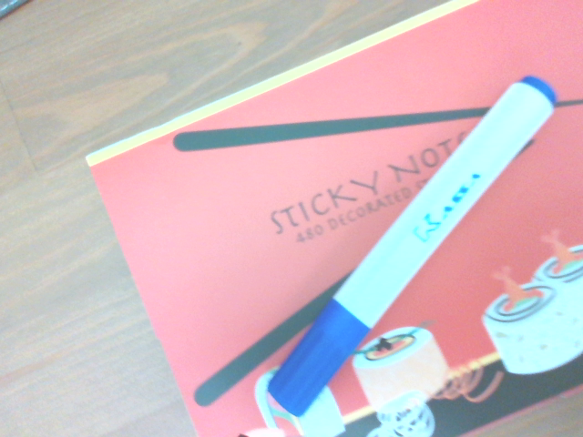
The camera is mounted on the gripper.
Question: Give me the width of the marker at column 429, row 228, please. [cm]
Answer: 1.5

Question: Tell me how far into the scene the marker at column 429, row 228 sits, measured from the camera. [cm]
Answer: 17.2

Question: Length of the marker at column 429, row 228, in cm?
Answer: 13.1

